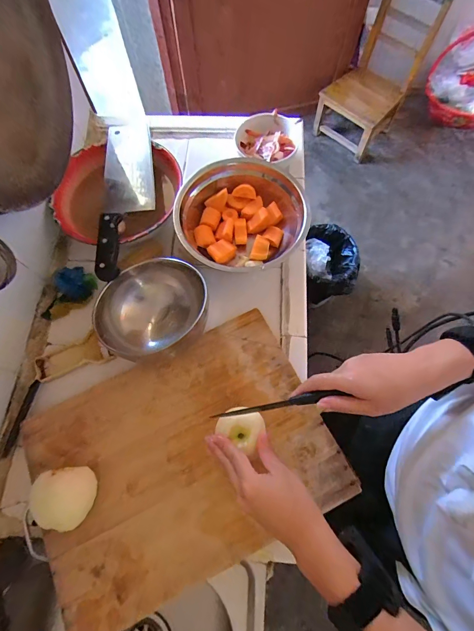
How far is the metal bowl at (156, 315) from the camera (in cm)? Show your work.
Edges: (93, 309), (207, 309)
True size ≈ 16.3 cm
Size in pixels = 207 − 93 = 114 px
Focal length ≈ 320 px
Depth = focal length × true size / size in pixels = 320 × 16.3 / 114 = 45.8 cm
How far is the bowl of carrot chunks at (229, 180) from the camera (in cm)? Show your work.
Edges: (172, 216), (309, 216)
True size ≈ 22.9 cm
Size in pixels = 309 − 172 = 137 px
Depth = focal length × true size / size in pixels = 320 × 22.9 / 137 = 53.5 cm
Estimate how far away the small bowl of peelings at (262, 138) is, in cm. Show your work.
Edges: (235, 143), (296, 143)
True size ≈ 11.1 cm
Size in pixels = 296 − 235 = 61 px
Depth = focal length × true size / size in pixels = 320 × 11.1 / 61 = 58.2 cm
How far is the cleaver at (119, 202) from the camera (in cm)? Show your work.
Edges: (127, 124), (112, 280)
True size ≈ 25.1 cm
Size in pixels = √((127 − 112)² + (280 − 124)²) = 157 px
Depth = focal length × true size / size in pixels = 320 × 25.1 / 157 = 51.2 cm
